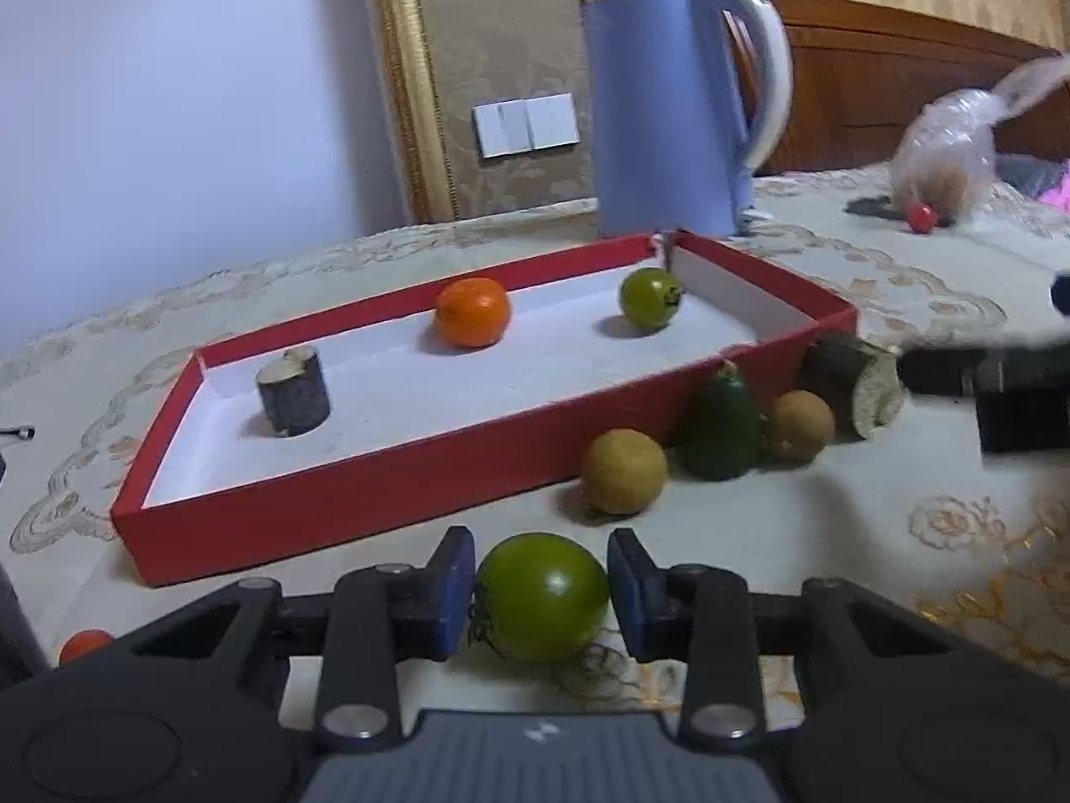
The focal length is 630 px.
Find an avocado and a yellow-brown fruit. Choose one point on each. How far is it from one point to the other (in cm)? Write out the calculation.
Avocado: at (721, 425), depth ≈ 21.2 cm
Yellow-brown fruit: at (623, 470), depth ≈ 20.0 cm
Gap across the image ≈ 3.9 cm
Depth gap = 21.2 − 20.0 = 1.2 cm
Straight-line distance = √(gap across the image² + depth gap²) = √(3.9² + 1.2²) = 4.1 cm
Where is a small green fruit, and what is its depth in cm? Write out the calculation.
Position in the image: (650, 296)
Edges: (650, 267), (650, 334)
Apparent size = 334 − 267 = 67 px
Physical size ≈ 3.7 cm
Distance = focal length × physical size ÷ apparent size = 630 × 3.7 ÷ 67 = 34.8 cm
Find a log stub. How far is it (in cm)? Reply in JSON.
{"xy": [854, 382], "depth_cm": 21.6}
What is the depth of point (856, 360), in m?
0.22
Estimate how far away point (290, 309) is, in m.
0.52
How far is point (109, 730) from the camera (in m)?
0.05
